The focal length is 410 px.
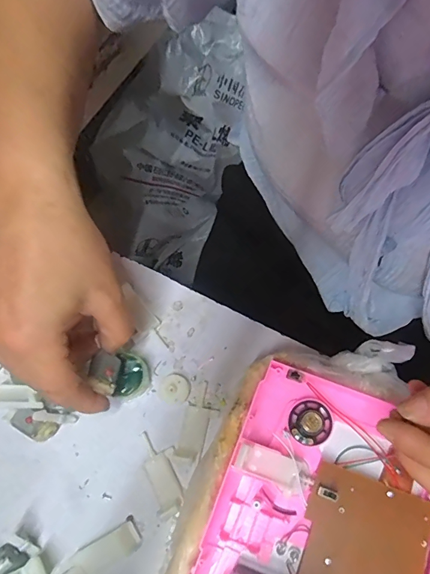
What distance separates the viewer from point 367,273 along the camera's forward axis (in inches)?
10.66

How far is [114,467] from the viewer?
0.29 meters

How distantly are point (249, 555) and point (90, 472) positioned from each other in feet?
0.41

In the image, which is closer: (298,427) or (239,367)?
(298,427)

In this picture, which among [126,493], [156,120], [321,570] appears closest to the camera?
[321,570]

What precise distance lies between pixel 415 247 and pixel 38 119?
233 millimetres

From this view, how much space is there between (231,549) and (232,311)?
0.544 feet

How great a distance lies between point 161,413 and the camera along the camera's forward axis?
29.8 centimetres

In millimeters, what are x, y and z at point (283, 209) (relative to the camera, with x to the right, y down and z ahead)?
(63, -69, 364)

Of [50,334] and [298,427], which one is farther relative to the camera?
[298,427]

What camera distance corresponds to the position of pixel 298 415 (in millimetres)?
256

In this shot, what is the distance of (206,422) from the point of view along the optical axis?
0.952ft

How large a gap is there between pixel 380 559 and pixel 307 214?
0.722ft

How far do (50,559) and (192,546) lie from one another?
0.347 ft

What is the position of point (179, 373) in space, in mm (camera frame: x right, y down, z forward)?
(-26, 67, 309)

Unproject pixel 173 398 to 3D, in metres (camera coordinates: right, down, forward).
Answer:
(-0.030, 0.084, 0.299)

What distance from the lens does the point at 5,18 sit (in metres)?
0.28

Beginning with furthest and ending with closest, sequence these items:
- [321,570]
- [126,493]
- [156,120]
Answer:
[156,120] → [126,493] → [321,570]

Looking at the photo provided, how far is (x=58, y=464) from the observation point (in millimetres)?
292

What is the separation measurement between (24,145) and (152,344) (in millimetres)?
157

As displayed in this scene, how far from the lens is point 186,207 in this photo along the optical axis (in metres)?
0.98

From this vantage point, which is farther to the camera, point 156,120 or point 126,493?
point 156,120

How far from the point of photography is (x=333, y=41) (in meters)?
0.17
